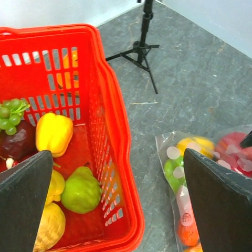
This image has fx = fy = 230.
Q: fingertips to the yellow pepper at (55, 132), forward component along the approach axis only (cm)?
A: 19.3 centimeters
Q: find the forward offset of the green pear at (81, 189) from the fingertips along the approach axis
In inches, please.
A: 3.2 inches
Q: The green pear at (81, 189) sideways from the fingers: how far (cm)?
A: left 6.3 centimeters
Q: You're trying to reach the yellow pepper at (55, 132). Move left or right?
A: left
